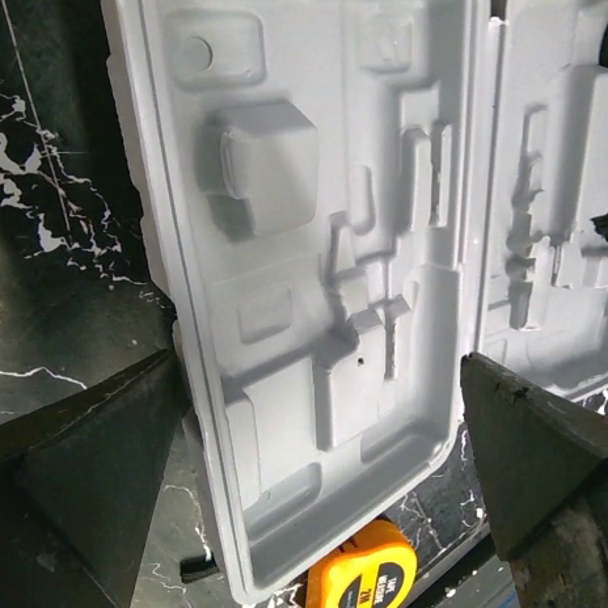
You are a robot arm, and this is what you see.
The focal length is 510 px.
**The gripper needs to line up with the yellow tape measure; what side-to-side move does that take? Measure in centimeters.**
right: 2.4 centimetres

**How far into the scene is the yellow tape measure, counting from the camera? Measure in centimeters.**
about 25.4 centimetres

